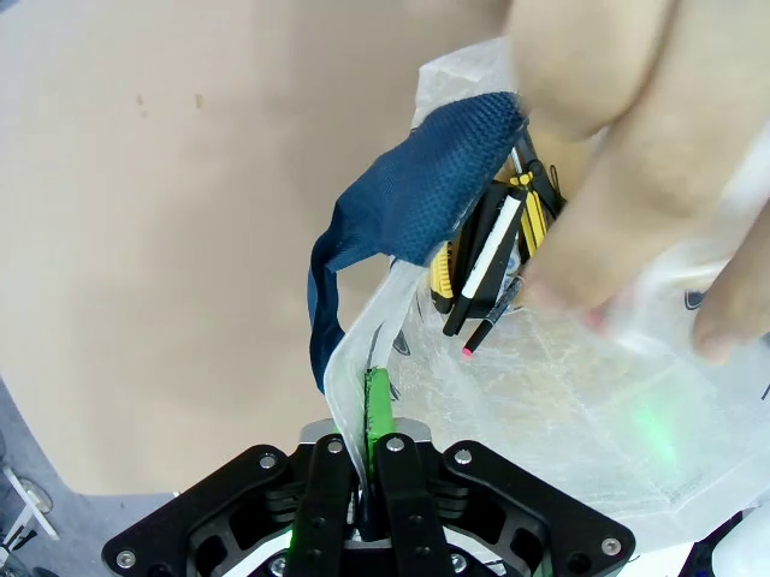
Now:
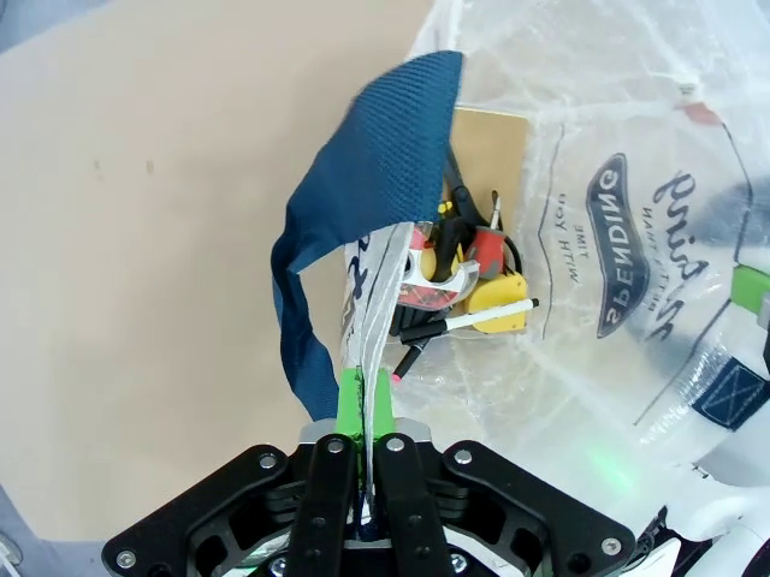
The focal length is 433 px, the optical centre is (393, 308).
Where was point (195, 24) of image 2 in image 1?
out of view
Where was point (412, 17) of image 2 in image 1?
out of view
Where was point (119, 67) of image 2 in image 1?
out of view
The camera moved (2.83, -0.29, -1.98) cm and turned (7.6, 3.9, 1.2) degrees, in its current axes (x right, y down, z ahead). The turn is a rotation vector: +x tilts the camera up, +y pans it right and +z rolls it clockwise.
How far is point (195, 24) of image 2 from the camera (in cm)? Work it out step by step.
In image 1: out of view, so can't triangulate
Depth ≈ 32.7 cm
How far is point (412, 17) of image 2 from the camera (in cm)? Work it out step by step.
In image 1: out of view, so can't triangulate
Depth ≈ 36.4 cm
